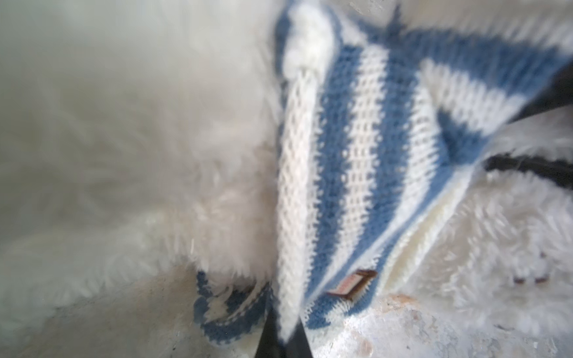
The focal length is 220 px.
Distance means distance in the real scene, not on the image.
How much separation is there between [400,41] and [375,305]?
0.483ft

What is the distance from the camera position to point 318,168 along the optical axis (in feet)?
0.207

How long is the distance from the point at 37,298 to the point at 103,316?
0.031 m

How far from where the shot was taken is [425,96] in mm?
62

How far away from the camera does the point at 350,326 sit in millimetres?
138

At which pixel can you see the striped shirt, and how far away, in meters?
(360, 160), 0.063 meters

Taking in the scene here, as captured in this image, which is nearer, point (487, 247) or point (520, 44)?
point (520, 44)

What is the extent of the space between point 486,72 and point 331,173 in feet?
0.148

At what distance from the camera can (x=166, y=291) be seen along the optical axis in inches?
4.57

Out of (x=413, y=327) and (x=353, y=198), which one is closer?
(x=353, y=198)

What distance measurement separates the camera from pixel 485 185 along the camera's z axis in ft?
0.282

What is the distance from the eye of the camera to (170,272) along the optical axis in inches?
4.71

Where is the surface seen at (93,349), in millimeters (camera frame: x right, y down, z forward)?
(-93, 77, 99)

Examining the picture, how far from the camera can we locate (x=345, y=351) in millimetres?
132

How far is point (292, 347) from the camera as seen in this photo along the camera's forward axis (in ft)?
0.218

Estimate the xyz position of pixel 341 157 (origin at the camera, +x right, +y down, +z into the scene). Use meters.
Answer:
(0.015, -0.005, 0.063)

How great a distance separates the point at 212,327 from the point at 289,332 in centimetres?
5.9

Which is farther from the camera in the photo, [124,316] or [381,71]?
[124,316]
